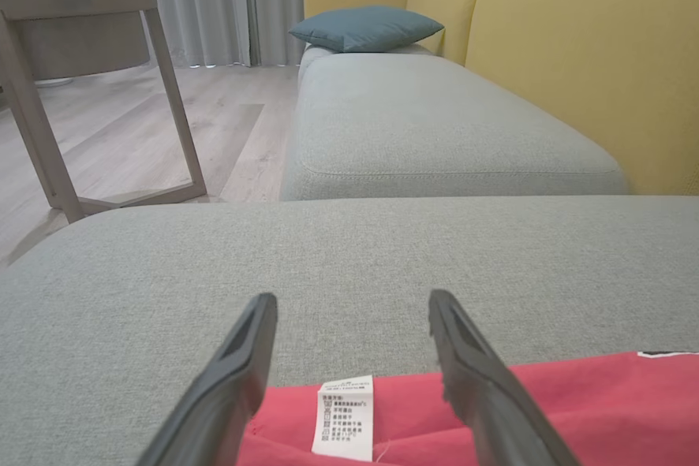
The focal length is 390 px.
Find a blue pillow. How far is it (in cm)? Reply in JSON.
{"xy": [367, 29], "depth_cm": 145.4}
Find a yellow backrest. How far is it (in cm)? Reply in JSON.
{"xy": [689, 62], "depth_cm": 53.7}
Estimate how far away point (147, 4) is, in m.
0.827
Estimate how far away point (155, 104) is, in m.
2.201
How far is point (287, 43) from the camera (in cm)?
326.0
